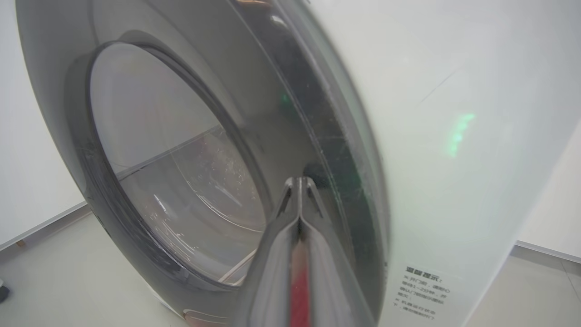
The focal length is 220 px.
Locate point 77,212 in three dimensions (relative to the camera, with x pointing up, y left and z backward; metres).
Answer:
(-0.199, 0.840, -0.854)

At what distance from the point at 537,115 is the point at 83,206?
1.247 metres

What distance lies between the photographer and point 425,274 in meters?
0.115

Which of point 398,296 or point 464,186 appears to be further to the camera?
point 398,296

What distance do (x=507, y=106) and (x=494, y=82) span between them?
0.010 metres

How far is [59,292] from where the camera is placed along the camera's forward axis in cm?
57.2

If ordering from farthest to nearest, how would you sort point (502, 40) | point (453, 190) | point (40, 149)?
1. point (40, 149)
2. point (453, 190)
3. point (502, 40)

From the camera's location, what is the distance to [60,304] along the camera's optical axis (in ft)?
1.779

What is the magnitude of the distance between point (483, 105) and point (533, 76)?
0.67 inches

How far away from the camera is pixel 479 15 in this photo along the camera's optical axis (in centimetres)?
7.5

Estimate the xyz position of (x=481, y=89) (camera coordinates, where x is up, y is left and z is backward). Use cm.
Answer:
(2.7, -7.2, -8.2)

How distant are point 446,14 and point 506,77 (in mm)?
32

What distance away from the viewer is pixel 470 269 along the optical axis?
10.6cm

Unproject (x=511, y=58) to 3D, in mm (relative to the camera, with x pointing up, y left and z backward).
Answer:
(37, -79, -75)

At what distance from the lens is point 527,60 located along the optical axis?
0.241 feet

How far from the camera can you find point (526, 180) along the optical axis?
8.5cm

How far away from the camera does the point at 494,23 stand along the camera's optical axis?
2.91 inches

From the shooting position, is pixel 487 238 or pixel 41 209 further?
pixel 41 209

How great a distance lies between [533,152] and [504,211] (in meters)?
0.027

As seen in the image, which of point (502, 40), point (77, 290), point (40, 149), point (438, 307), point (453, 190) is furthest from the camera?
point (40, 149)

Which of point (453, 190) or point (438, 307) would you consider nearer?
point (453, 190)

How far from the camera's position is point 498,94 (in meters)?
0.080
